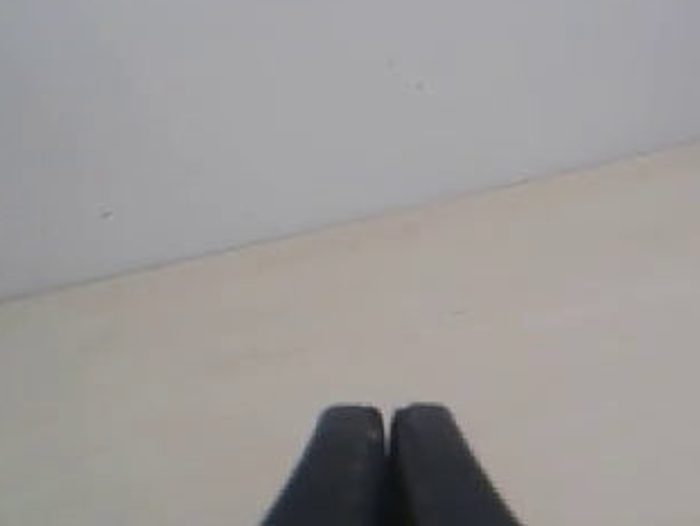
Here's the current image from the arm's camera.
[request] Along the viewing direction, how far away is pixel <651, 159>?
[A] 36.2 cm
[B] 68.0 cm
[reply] B
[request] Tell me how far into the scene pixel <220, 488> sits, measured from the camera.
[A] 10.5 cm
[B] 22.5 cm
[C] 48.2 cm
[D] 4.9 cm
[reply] C
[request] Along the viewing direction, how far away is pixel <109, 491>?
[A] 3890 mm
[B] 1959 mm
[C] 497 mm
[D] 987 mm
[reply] C
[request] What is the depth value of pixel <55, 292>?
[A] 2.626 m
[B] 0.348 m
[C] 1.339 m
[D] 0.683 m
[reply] D
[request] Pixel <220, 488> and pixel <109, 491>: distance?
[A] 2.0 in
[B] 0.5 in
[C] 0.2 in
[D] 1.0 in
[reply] A
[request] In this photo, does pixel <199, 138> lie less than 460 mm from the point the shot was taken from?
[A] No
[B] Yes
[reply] A
